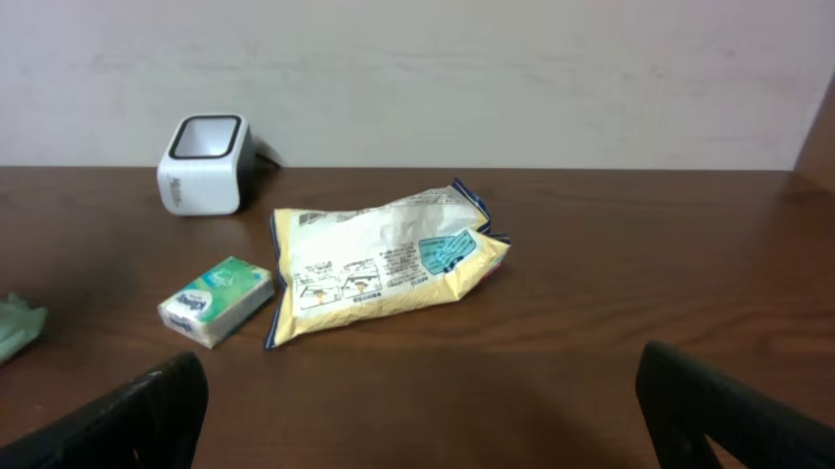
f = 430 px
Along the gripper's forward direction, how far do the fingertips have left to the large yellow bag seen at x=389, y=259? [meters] 0.221 meters forward.
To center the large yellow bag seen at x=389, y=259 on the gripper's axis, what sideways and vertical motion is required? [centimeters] To center the large yellow bag seen at x=389, y=259 on the tool axis, the gripper moves 2.0 centimeters to the left and 8.6 centimeters down.
